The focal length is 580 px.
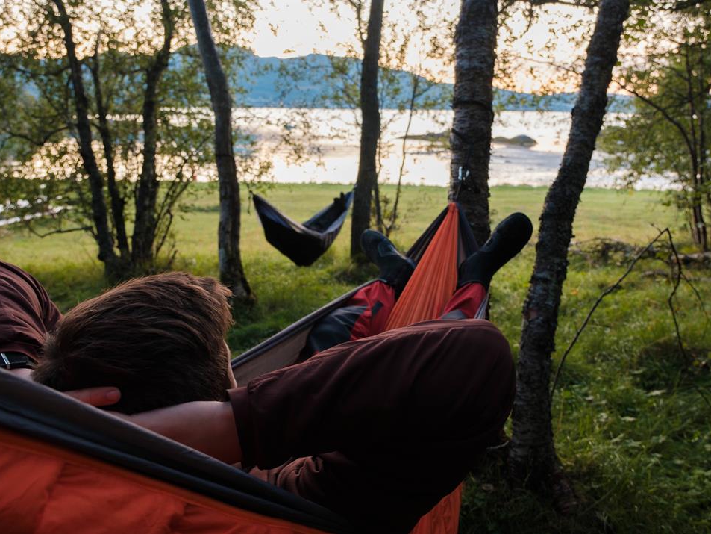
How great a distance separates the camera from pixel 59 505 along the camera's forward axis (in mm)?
673

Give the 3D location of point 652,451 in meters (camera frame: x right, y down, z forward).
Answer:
(1.39, 0.86, 2.70)

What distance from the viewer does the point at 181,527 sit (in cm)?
77

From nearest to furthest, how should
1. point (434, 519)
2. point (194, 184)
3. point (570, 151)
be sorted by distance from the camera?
point (434, 519), point (570, 151), point (194, 184)

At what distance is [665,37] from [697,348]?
11.8 feet

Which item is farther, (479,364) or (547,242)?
(547,242)

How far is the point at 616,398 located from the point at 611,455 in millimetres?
755

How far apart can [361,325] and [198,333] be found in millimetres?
1037

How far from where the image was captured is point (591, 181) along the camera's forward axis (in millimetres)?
19799

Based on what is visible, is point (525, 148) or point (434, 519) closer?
point (434, 519)

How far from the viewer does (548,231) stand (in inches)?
83.1

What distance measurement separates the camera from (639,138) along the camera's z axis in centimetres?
766

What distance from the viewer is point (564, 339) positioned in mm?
4121

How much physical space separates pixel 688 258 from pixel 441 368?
6430mm

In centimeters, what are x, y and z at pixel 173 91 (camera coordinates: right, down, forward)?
(-206, -199, 665)

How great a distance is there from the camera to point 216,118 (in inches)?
184

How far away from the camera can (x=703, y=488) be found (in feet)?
7.83

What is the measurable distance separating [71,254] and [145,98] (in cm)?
439

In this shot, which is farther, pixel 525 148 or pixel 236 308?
pixel 525 148

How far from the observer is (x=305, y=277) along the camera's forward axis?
644 centimetres

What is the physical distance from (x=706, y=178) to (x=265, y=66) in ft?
17.9

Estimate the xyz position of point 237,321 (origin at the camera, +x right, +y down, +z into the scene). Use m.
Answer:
(-0.95, 0.44, 4.72)

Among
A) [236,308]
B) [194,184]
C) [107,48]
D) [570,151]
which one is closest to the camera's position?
[570,151]
